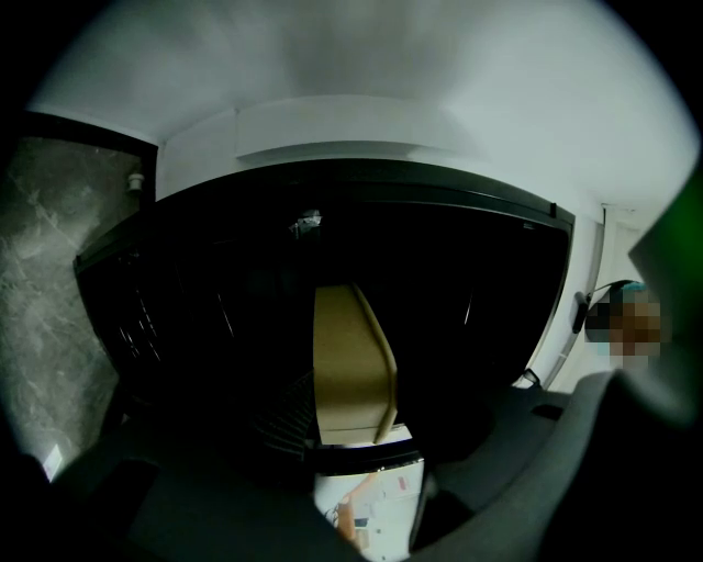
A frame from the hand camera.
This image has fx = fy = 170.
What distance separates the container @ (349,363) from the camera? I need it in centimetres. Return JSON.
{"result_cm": 9.4}
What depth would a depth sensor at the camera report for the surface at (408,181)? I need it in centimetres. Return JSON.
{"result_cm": 11.5}
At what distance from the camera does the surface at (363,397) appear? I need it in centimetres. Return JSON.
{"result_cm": 8.1}
